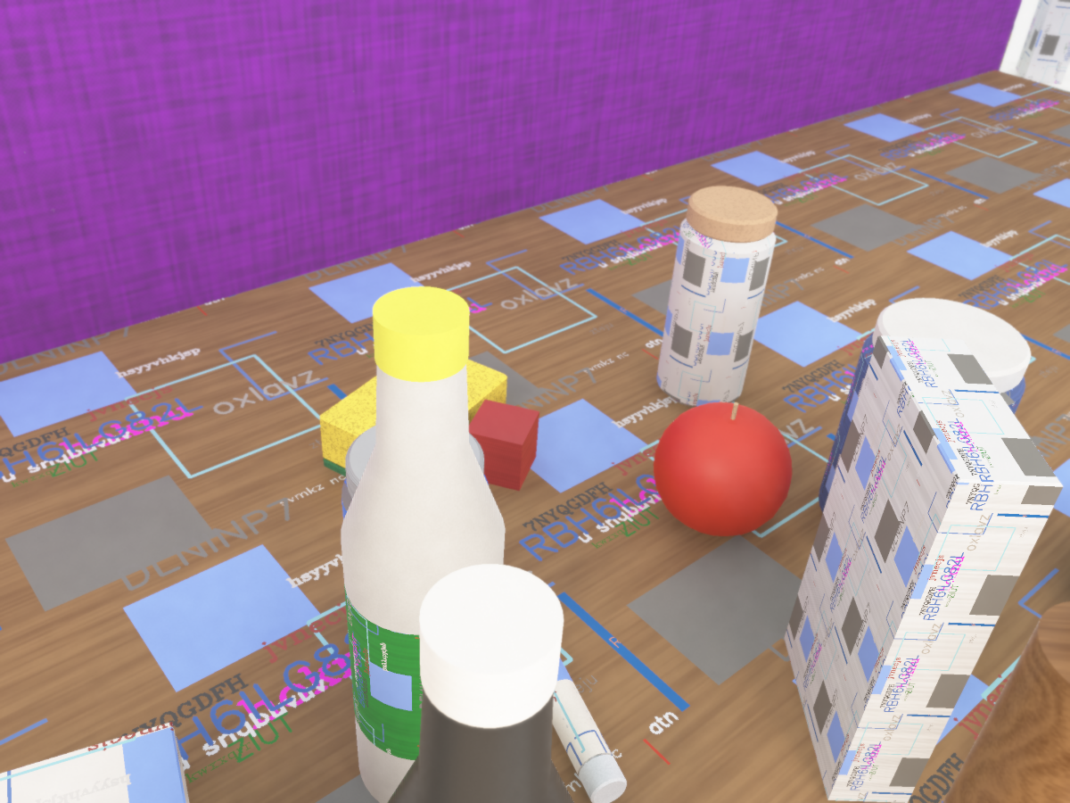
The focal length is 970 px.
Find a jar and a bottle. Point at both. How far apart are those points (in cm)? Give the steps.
Jar: at (716, 294), depth ≈ 60.9 cm
Bottle: at (410, 519), depth ≈ 32.4 cm
Difference across the image ≈ 18.9 cm
Depth difference = 60.9 − 32.4 = 28.5 cm
Total distance = √(difference across the image² + depth difference²) = √(18.9² + 28.5²) = 34.2 cm
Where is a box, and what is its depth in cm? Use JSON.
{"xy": [911, 563], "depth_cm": 35.3}
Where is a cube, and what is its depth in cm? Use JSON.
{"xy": [506, 442], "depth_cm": 56.8}
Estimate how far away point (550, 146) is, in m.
0.90
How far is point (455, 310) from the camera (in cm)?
30.2
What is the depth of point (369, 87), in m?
0.74
